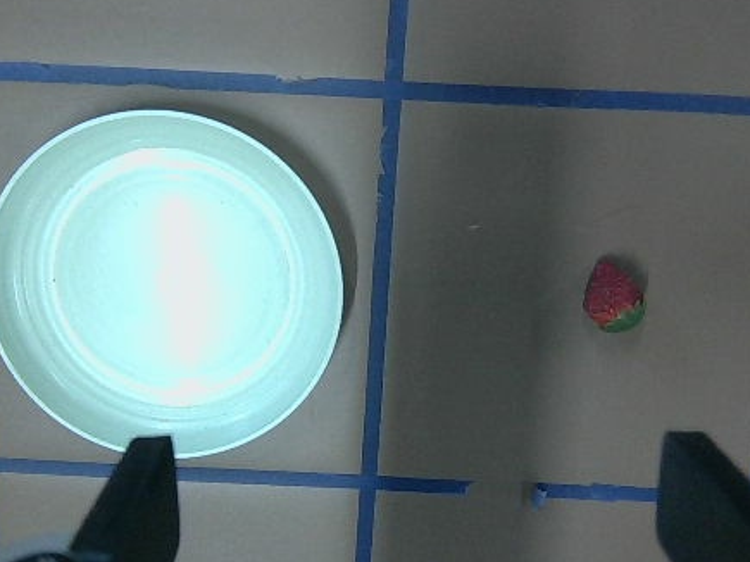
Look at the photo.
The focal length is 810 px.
### Estimate the distance between the camera and the plate at (162, 290). Use cm. No need to be exact.
46 centimetres

### How far forward until the jaws are level with the strawberry at (614, 297), in cm? No need to be exact.
28 centimetres

### I'm aiming for the plate at (162, 290): left or right from here?
Left

### what sideways move puts the gripper in line with the strawberry at (614, 297), in cm? No need to be exact.
Right: 12 centimetres

